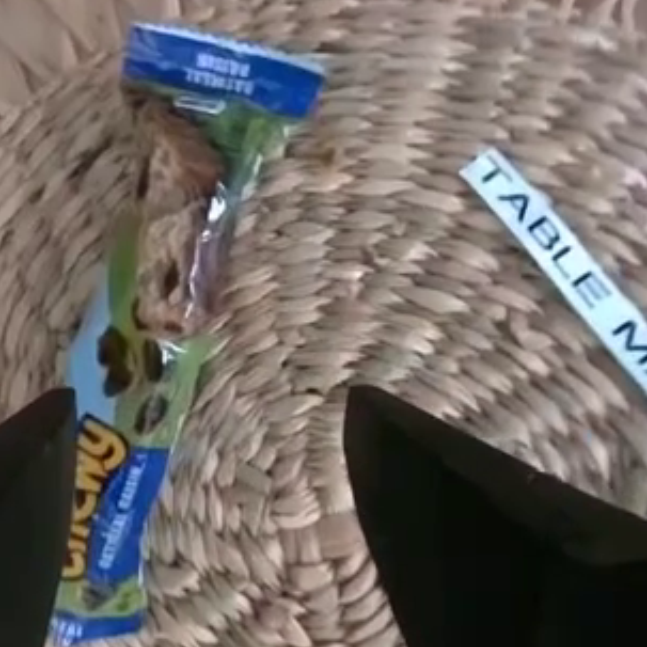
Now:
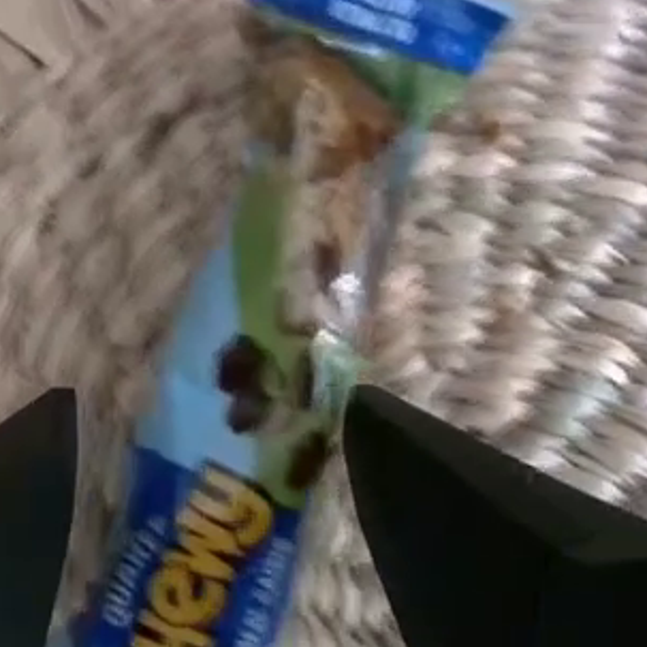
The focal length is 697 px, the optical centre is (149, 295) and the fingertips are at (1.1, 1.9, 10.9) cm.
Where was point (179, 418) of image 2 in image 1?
[76, 384]
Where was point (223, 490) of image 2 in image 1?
[95, 433]
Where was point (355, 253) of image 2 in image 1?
[188, 269]
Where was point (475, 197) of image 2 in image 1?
[319, 209]
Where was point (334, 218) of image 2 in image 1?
[172, 245]
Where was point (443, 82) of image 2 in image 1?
[273, 128]
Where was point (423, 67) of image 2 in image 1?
[255, 119]
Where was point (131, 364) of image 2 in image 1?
[65, 342]
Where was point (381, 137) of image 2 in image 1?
[213, 179]
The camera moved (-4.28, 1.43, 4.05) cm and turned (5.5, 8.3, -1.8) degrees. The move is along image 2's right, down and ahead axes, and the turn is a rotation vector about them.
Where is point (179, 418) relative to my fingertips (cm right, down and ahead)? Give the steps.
Match in image 1: (76, 384)
Lens distortion: small
With the camera's turn undone = (76, 384) rotated by (-5.5, -8.3, 1.8) degrees = (-35, 452)
Disparity in x = -35 - 179 = -214 px
Pixels from centre = -35 - 149 = -184 px
Depth = (focal length * move right - pixels from centre * move ahead) / disparity = (697 * (-4.28) - (-184) * 4.05) / (-214) = (-2983.16 - (-745.2)) / (-214) = -2237.96 / (-214) = 10.5 cm
Right of the camera = (x - centre x) * depth / focal length = (179 - 149) * 10.5 / 697 = 0.5 cm
Down from the camera = (y - centre y) * depth / focal length = (418 - 295) * 10.5 / 697 = 1.9 cm
From the fingertips = (right, down, depth) - fingertips = (0.5, 1.9, 10.5) - (1.1, 1.9, 10.9) = (-0.6, 0.0, -0.4) cm
Between the fingers? yes
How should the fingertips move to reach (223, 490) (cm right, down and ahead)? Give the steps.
Match in image 1: (95, 433)
Lens distortion: small
With the camera's turn undone = (95, 433) rotated by (-5.5, -8.3, 1.8) degrees = (-17, 505)
Disparity in x = -17 - 223 = -240 px
Pixels from centre = -17 - 149 = -166 px
Depth = (focal length * move right - pixels from centre * move ahead) / disparity = (697 * (-4.28) - (-166) * 4.05) / (-240) = (-2983.16 - (-672.3)) / (-240) = -2310.86 / (-240) = 9.6 cm
Right of the camera = (x - centre x) * depth / focal length = (223 - 149) * 9.6 / 697 = 1.0 cm
Down from the camera = (y - centre y) * depth / focal length = (490 - 295) * 9.6 / 697 = 2.7 cm
From the fingertips = (right, down, depth) - fingertips = (1.0, 2.7, 9.6) - (1.1, 1.9, 10.9) = (-0.1, 0.8, -1.3) cm
Between the fingers? yes
